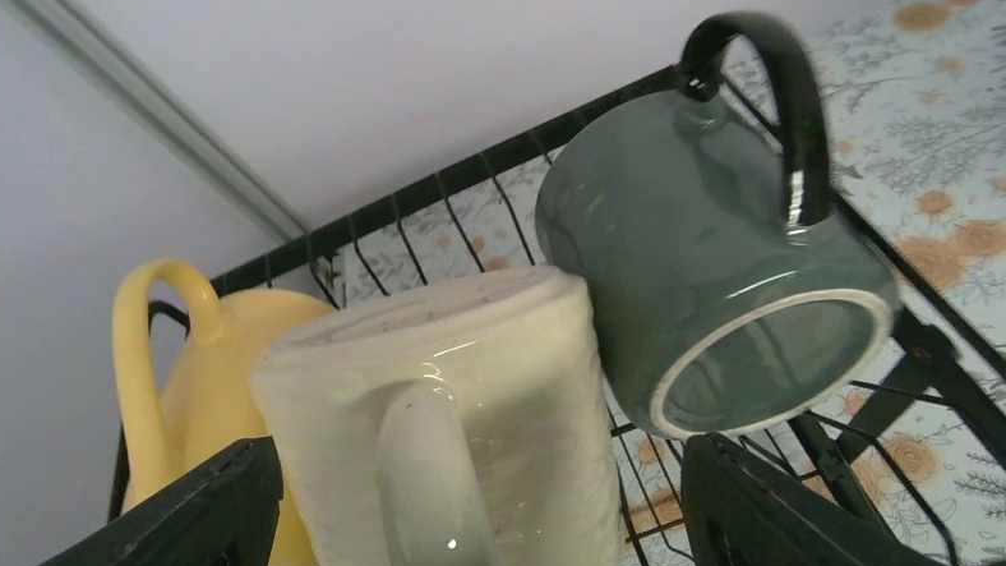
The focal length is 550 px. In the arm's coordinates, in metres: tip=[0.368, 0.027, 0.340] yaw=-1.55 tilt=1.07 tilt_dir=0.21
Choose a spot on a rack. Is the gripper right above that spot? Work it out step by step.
Rack: pixel (928, 380)
Spot straight below the gripper: (543, 512)
Offset right in the picture ≈ 0.107 m
Offset up in the picture ≈ 0.037 m
Picture right, in the arm's axes = (cos(yaw), sin(yaw)) = (cos(-1.55), sin(-1.55)) = (0.021, -1.000)
Picture up, in the arm's axes = (-sin(yaw), cos(yaw)) = (1.000, 0.021)
Move = offset right × picture right + offset up × picture up = 0.107 × (0.021, -1.000) + 0.037 × (1.000, 0.021) = (0.039, -0.106) m
Goal = tip + move = (0.368, 0.027) + (0.039, -0.106) = (0.407, -0.079) m
Distance to move = √(0.039² + (-0.106)²) = 0.113 m
Lined up (within 0.02 m)? 0.113 ≥ 0.02, so no
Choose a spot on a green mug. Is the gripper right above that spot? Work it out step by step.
Green mug: pixel (744, 288)
Spot straight below the gripper: (543, 512)
Offset right in the picture ≈ 0.057 m
Offset up in the picture ≈ 0.047 m
Picture right, in the arm's axes = (cos(yaw), sin(yaw)) = (cos(-1.55), sin(-1.55)) = (0.021, -1.000)
Picture up, in the arm's axes = (-sin(yaw), cos(yaw)) = (1.000, 0.021)
Move = offset right × picture right + offset up × picture up = 0.057 × (0.021, -1.000) + 0.047 × (1.000, 0.021) = (0.048, -0.056) m
Goal = tip + move = (0.368, 0.027) + (0.048, -0.056) = (0.416, -0.029) m
Distance to move = √(0.048² + (-0.056)²) = 0.074 m
Lined up (within 0.02 m)? 0.074 ≥ 0.02, so no
